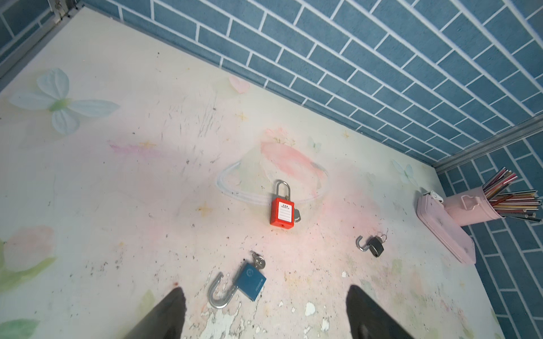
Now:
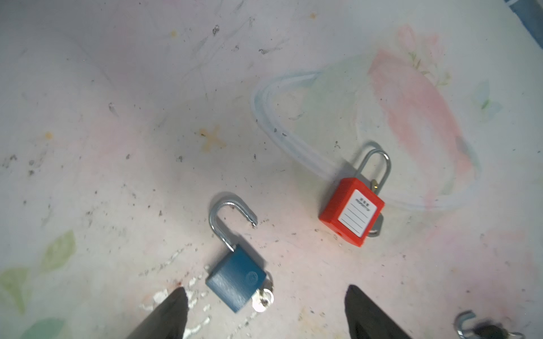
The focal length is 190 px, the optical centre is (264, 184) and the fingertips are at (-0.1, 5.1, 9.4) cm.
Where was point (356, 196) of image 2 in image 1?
[280, 204]
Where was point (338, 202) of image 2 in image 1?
[275, 211]
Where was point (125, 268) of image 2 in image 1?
[185, 296]
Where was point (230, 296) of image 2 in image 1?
[247, 292]
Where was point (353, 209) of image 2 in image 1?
[282, 211]
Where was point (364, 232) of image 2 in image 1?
[292, 219]
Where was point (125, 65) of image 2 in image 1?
[150, 193]
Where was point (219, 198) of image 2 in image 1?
[219, 236]
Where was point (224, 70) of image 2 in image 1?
[198, 176]
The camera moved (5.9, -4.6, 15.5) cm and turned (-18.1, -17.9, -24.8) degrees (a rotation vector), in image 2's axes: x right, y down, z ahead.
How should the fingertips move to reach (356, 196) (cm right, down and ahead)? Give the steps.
In image 1: (280, 204)
Lens distortion: small
Without the rotation = (280, 204) rotated by (18.1, 17.9, 24.8) degrees = (345, 163)
Shift in y = 163 - 196 = -33 px
Pixels from centre = 163 - 184 = -21 px
Depth = (focal length * move down - pixels from centre * move ahead) / shift = (190 * (-4.6) - (-21) * 15.5) / (-33) = (-874 - (-325.5)) / (-33) = -548.5 / (-33) = 16.6 cm
Right of the camera: about 8.0 cm
Down from the camera: about 0.9 cm
Offset = (right, down, depth) - fingertips = (8.0, 0.9, 16.6) - (-0.1, 5.1, 9.4) = (8.1, -4.2, 7.2) cm
Between the fingers? no
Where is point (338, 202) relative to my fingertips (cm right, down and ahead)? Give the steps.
In image 1: (275, 211)
Lens distortion: small
Without the rotation = (275, 211) rotated by (18.1, 17.9, 24.8) degrees = (336, 167)
Shift in y = 167 - 202 = -35 px
Pixels from centre = 167 - 184 = -17 px
Depth = (focal length * move down - pixels from centre * move ahead) / shift = (190 * (-4.6) - (-17) * 15.5) / (-35) = (-874 - (-263.5)) / (-35) = -610.5 / (-35) = 17.4 cm
Right of the camera: about 6.8 cm
Down from the camera: about 1.5 cm
Offset = (right, down, depth) - fingertips = (6.8, 1.5, 17.4) - (-0.1, 5.1, 9.4) = (6.9, -3.6, 8.0) cm
Between the fingers? no
